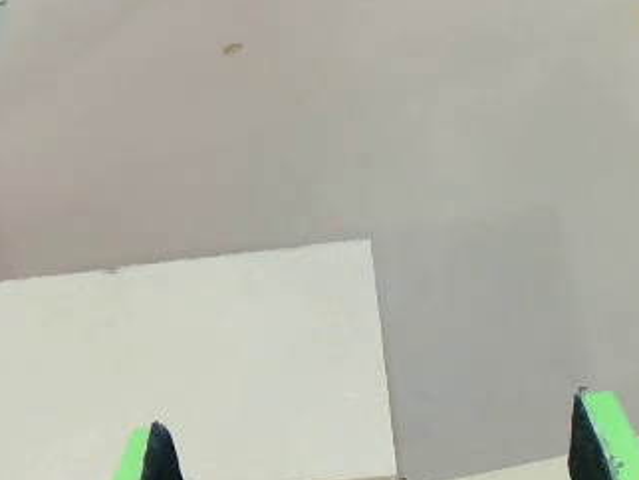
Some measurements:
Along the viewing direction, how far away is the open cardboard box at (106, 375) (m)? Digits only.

0.356

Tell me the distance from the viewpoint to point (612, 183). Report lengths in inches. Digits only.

19.1

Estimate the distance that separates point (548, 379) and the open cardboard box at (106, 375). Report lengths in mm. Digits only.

269

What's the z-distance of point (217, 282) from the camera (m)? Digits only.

0.368

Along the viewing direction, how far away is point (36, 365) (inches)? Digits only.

14.3

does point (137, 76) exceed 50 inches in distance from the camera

no

